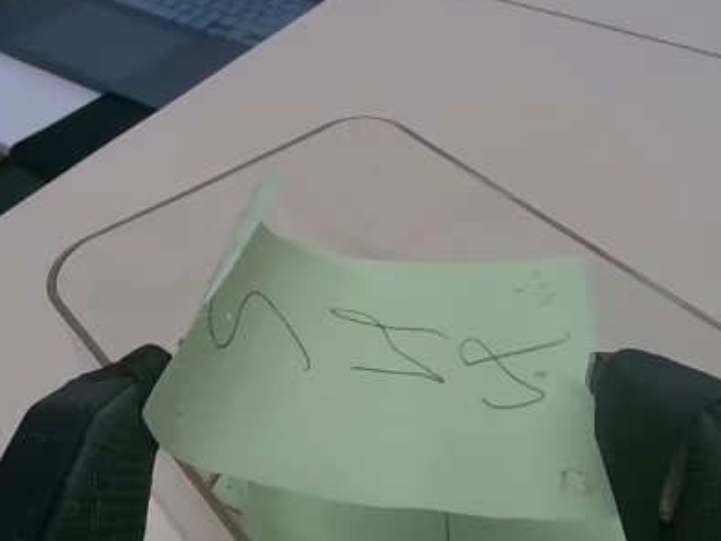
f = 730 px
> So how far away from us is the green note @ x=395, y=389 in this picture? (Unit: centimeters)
I'd estimate 11.7cm.
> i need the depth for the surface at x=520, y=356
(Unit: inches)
About 4.6in from the camera.
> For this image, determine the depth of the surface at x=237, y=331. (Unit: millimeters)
It's roughly 116mm from the lens.
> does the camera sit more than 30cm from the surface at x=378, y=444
No.
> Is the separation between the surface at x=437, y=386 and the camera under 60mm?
No.
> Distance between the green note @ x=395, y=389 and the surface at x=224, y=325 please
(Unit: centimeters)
About 2.9cm apart.
